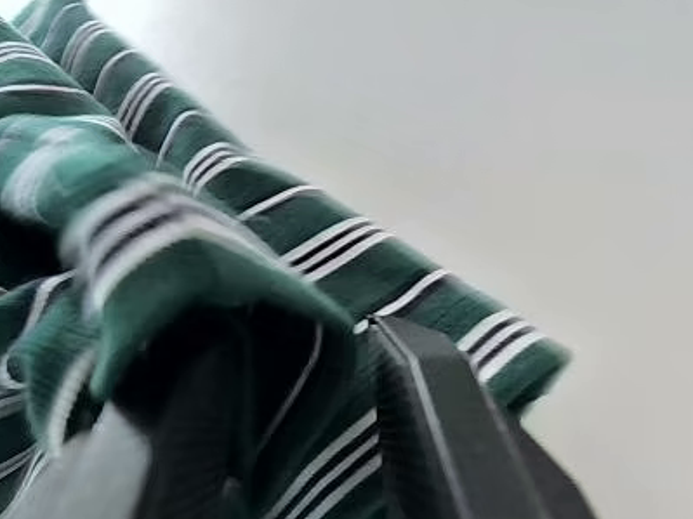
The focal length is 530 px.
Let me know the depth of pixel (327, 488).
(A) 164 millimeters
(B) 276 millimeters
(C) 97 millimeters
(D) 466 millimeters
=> C
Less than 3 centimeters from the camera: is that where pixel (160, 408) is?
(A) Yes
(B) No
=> B
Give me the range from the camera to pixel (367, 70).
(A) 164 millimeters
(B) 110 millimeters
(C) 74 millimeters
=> A
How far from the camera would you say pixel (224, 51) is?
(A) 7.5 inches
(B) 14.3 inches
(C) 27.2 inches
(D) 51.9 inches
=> A
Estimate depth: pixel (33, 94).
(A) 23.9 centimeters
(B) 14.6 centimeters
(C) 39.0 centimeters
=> B
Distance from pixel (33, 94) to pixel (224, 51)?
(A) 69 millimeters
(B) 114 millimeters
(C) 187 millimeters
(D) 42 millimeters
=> A
